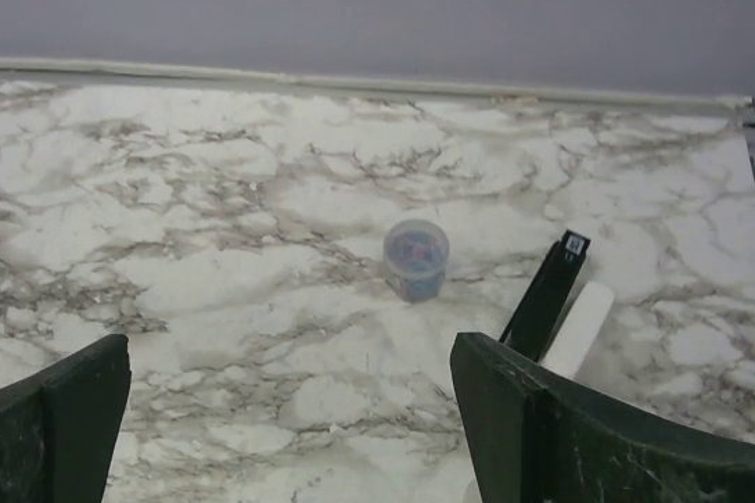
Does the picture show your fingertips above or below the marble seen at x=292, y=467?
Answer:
above
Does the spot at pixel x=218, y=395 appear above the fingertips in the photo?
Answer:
nope
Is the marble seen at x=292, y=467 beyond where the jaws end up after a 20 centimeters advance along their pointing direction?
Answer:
nope
